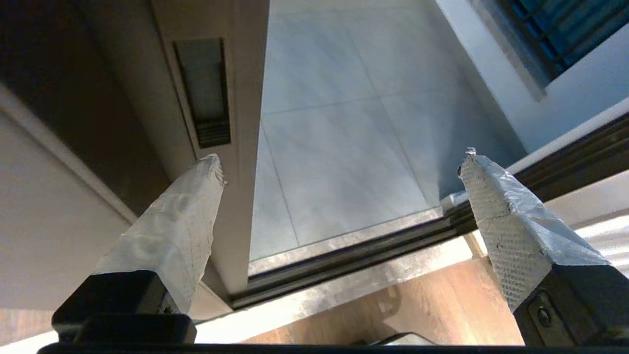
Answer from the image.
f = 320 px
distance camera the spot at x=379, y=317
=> approx. 112 centimetres
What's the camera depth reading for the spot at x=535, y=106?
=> approx. 138 centimetres
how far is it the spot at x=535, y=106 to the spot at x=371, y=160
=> approx. 76 centimetres
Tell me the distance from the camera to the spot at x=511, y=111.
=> approx. 149 centimetres
